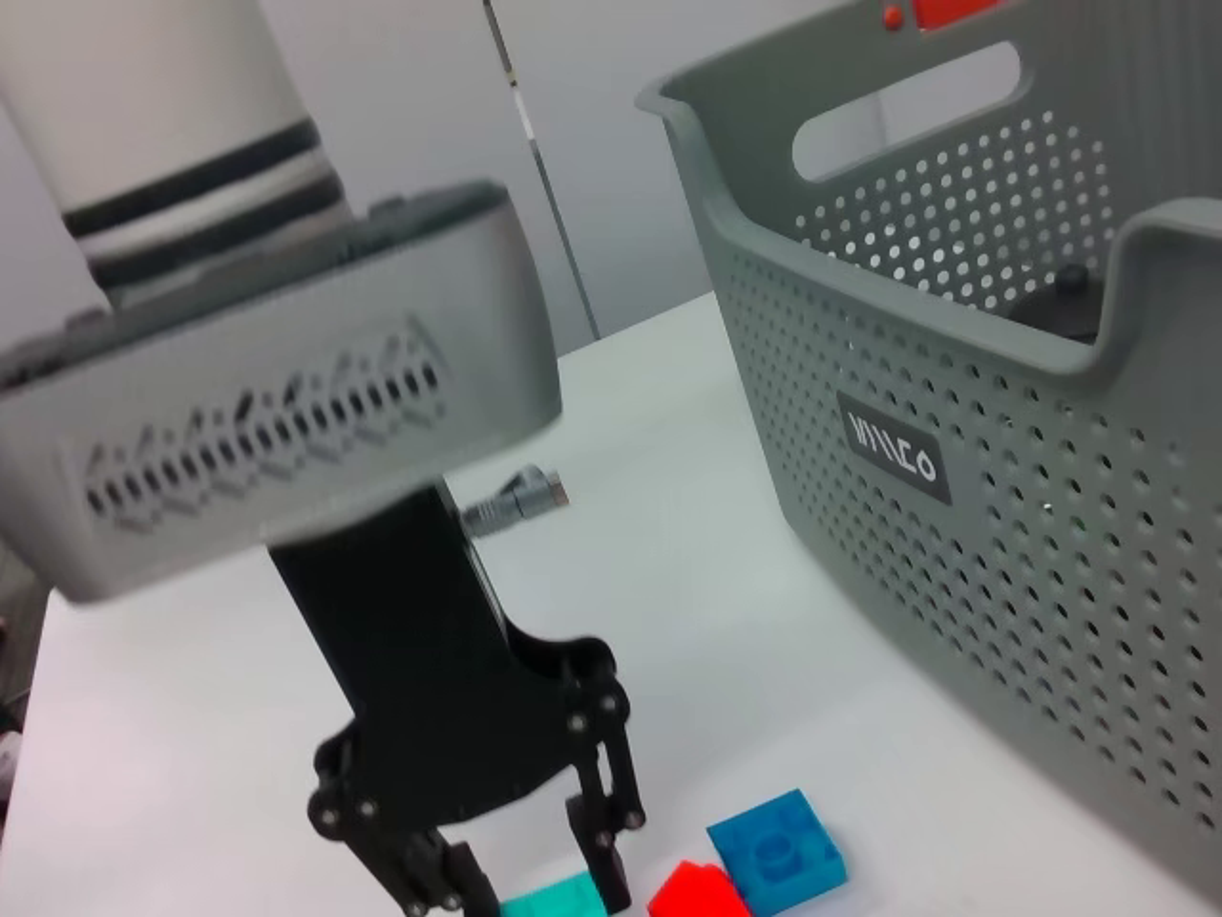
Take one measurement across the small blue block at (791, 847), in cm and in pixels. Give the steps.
Real size ~ 3.0 cm
Opposite edges: (732, 877), (824, 831)
Size in pixels = sqrt((824 - 732)**2 + (877 - 831)**2) = 103 px
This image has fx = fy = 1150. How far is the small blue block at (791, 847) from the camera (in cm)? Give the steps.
Distance from the camera = focal length * real size / size in pixels = 1150 * 3.0 / 103 = 33.5 cm
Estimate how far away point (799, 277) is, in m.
0.325
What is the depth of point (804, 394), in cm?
38.1
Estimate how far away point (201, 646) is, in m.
0.559
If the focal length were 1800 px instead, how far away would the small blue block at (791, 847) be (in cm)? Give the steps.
Distance from the camera = focal length * real size / size in pixels = 1800 * 3.0 / 103 = 52.4 cm
